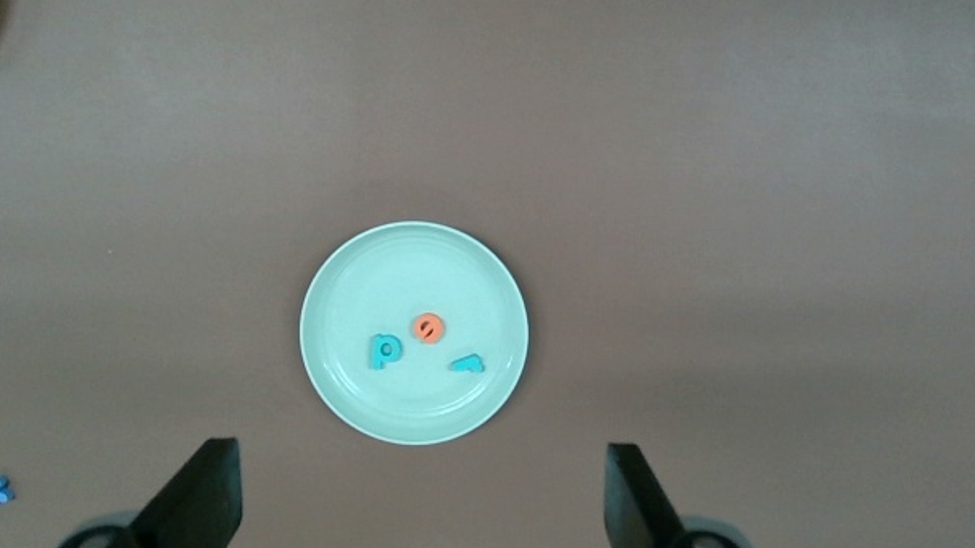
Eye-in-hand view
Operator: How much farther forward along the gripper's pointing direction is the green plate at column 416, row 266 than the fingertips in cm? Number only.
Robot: 39.0
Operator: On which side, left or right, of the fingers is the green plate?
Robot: left
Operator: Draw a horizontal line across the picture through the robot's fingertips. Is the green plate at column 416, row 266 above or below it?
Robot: above
